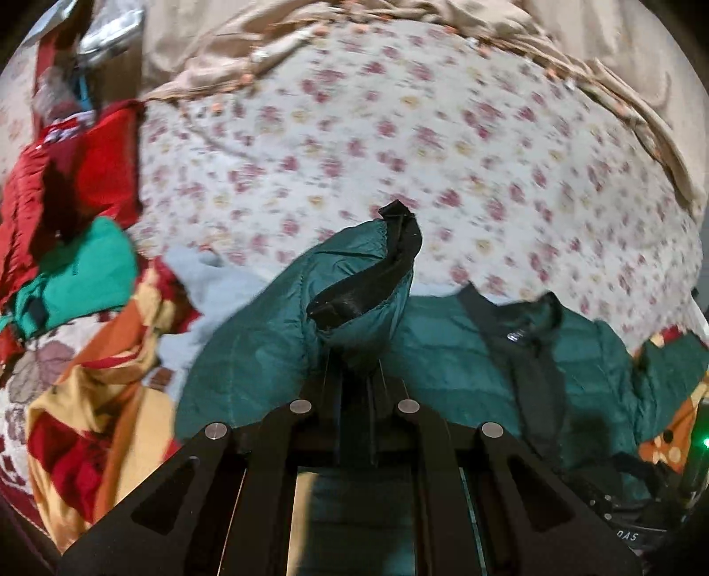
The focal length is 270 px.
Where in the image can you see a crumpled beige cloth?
(598, 67)

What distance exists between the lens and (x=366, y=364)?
105 mm

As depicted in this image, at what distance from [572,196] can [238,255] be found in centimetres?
57.9

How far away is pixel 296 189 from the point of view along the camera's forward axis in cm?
41.2

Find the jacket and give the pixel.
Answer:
(275, 319)

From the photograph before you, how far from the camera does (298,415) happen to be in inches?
2.82

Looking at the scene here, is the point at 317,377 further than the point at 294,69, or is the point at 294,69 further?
the point at 294,69

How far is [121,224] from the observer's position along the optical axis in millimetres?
393

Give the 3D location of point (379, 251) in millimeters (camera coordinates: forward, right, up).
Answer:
(130, 14, 19)

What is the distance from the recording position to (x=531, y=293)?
36.6 centimetres

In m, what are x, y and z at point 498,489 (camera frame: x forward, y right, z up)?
(0.042, 0.033, -0.044)

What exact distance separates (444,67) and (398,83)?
86 millimetres

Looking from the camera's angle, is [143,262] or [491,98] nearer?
[491,98]

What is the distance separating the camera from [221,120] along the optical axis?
38.9 cm

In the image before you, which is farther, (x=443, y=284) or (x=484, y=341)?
(x=443, y=284)

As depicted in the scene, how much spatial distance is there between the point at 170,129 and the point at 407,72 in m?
0.472

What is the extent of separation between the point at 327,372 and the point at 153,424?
0.966 feet

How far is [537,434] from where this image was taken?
22.2cm

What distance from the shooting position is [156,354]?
30.1cm
